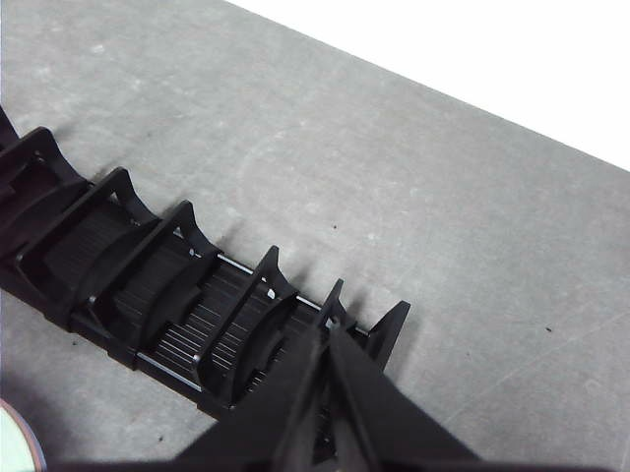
Q: Of the two, the green plate seen at (18, 442) and the point at (169, 287), which is closest to the camera?
A: the green plate seen at (18, 442)
Q: Compare the depth of the point at (203, 196) and the rack seen at (167, 285); which is closer to the camera?
A: the rack seen at (167, 285)
Q: What's the distance to the point at (220, 333) from the camera position, in centimeters?
A: roughly 29.5 centimeters
Q: Please tell me the depth of the point at (523, 443) as seen from the camera. Use centimeters.
A: roughly 35.5 centimeters
Q: From the green plate seen at (18, 442), how far is the rack seen at (167, 285), in centimeters?
A: roughly 13.7 centimeters
